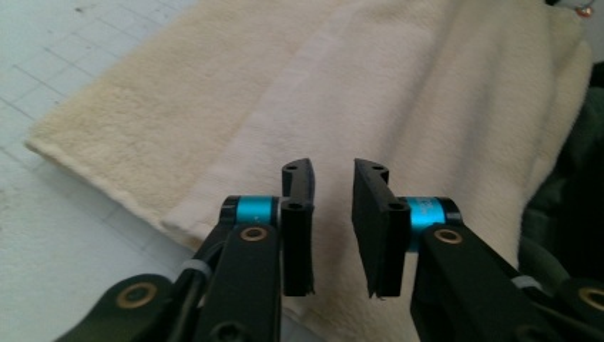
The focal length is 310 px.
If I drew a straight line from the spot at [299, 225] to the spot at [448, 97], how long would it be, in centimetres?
The distance from the spot at [299, 225] to the spot at [448, 97] is 15.8 cm.
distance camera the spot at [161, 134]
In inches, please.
Measured from the camera, the spot at [161, 134] is 6.2 in away.
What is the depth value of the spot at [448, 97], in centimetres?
The spot at [448, 97] has a depth from the camera of 19.0 cm.
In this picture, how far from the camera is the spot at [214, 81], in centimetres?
The distance from the camera to the spot at [214, 81] is 17.7 cm.
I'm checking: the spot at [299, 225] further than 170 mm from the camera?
No
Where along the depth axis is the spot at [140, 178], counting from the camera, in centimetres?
The range from the camera to the spot at [140, 178] is 14.4 cm.
